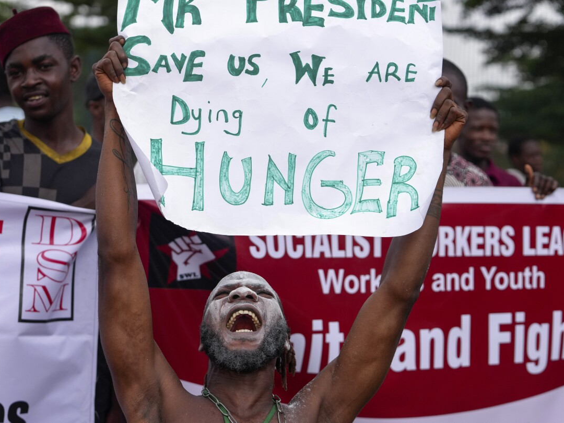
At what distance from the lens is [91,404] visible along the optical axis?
3.53 metres

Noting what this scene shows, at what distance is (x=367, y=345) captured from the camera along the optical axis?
300 cm

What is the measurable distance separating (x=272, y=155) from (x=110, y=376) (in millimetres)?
1386

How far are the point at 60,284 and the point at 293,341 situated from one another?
3.56 feet

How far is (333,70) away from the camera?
9.73ft

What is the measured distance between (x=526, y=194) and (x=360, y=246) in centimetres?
90

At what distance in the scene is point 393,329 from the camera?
3.02m

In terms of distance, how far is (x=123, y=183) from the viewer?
2812 millimetres

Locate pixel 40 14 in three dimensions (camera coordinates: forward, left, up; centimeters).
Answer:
(379, 112, 92)

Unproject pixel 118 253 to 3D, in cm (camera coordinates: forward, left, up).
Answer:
(277, 56, -14)

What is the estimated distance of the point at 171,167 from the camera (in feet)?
9.22

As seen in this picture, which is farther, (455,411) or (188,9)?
(455,411)

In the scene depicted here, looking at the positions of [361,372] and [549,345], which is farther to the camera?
[549,345]

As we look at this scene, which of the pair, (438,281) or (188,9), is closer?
(188,9)

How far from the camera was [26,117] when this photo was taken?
12.4 ft

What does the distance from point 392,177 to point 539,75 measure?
6.99 metres

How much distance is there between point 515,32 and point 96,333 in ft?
23.2

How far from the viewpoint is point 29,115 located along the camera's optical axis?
374cm

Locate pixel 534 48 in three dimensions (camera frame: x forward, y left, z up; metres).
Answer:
(9.88, -3.00, 1.93)

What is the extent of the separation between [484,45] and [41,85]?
5.99 m

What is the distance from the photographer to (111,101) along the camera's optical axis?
9.27 feet
